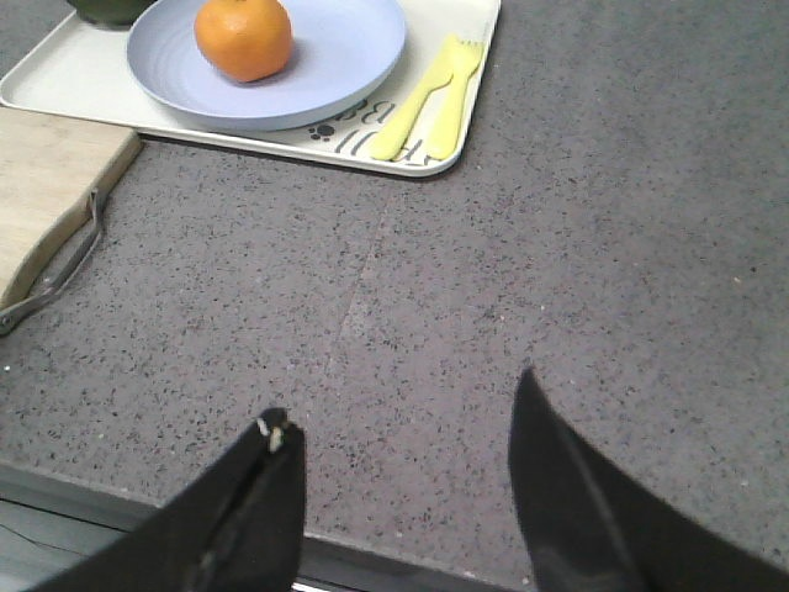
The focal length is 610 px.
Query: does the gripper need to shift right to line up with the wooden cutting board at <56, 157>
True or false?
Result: false
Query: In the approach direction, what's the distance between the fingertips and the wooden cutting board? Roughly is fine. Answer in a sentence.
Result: Only counting the approach direction, the wooden cutting board is forward of the fingertip plane by 334 millimeters.
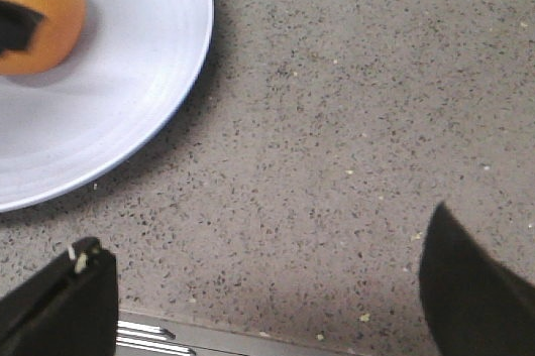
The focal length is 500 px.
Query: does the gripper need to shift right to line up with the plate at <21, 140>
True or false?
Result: false
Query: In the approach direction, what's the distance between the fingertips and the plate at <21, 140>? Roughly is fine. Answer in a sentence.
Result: Only counting the approach direction, the plate at <21, 140> is forward of the fingertip plane by 150 millimeters.
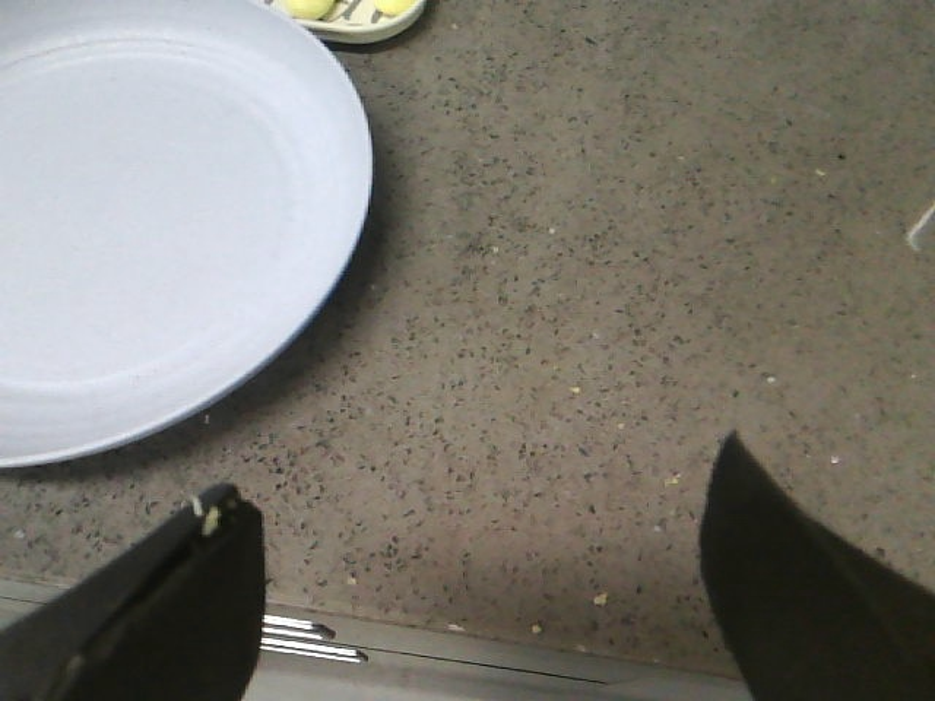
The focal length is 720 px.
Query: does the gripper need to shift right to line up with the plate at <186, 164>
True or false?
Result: false
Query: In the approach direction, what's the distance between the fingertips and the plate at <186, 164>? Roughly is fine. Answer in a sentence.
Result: Only counting the approach direction, the plate at <186, 164> is forward of the fingertip plane by 216 millimeters.
